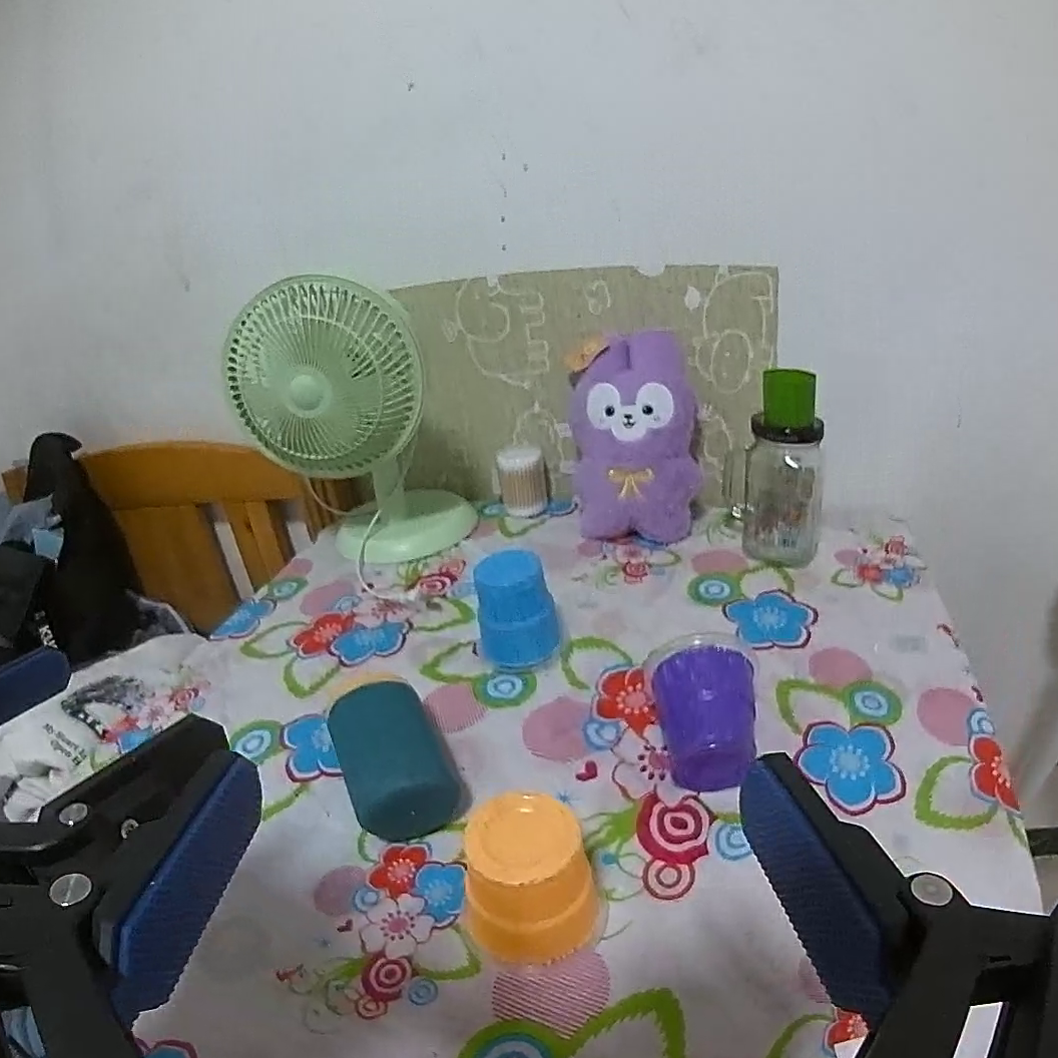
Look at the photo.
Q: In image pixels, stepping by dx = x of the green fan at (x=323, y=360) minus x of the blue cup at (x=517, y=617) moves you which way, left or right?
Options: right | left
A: left
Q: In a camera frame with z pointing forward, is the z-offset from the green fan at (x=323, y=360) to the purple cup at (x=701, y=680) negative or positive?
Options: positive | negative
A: negative
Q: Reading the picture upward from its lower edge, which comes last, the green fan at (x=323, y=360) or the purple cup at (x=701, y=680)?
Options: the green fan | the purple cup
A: the green fan
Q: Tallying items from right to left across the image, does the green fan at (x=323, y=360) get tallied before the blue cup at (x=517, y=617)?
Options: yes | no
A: no
